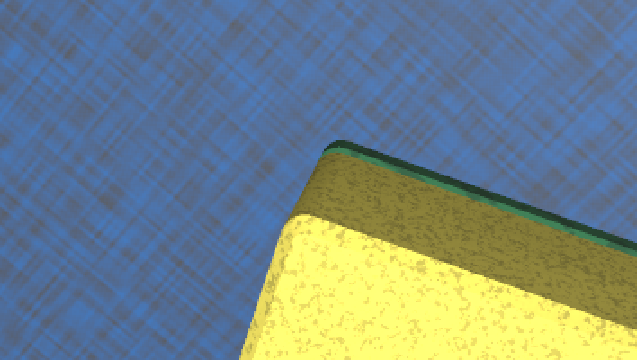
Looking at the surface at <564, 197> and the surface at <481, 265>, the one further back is the surface at <564, 197>.
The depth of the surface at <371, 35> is 8 inches.
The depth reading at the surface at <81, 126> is 9 inches.
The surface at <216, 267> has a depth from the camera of 9 inches.
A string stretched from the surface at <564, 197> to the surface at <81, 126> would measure 3 inches.
